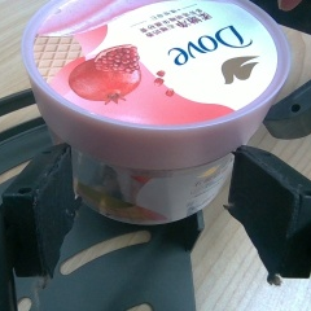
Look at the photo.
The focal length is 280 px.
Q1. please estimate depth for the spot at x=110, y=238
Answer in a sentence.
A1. The spot at x=110, y=238 sits about 6.6 inches away.

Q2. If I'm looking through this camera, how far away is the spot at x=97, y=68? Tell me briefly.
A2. Roughly 3.2 inches.

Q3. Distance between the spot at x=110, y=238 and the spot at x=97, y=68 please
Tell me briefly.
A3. Looks like 4.6 inches.

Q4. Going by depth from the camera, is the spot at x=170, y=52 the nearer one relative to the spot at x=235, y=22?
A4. yes

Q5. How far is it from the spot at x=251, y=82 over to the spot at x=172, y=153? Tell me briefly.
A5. Estimated: 1.3 inches.

